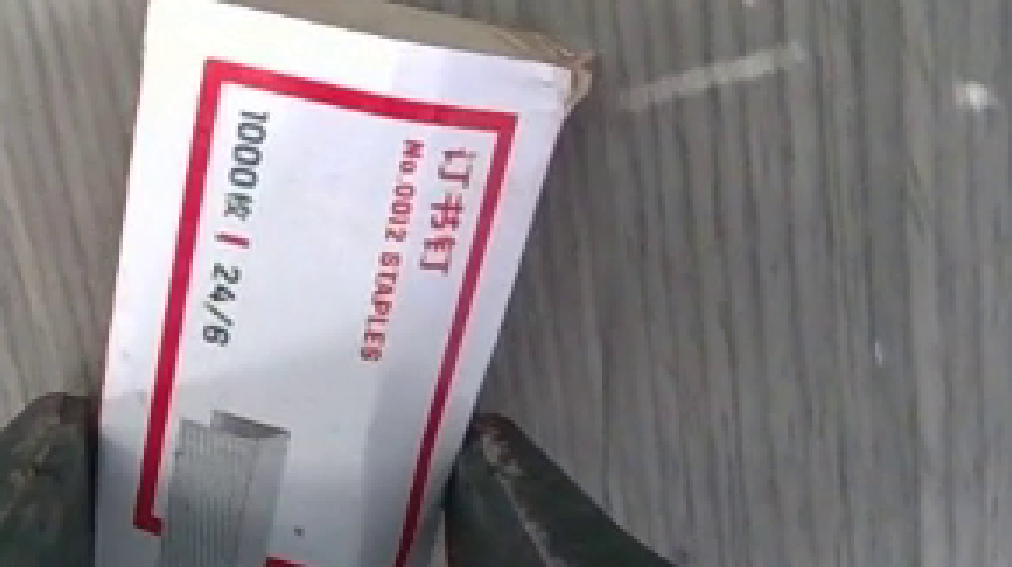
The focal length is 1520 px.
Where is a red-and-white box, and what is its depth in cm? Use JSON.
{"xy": [344, 120], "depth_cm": 12.1}
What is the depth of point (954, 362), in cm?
15.0
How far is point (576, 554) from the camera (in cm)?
10.2
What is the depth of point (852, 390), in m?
0.15
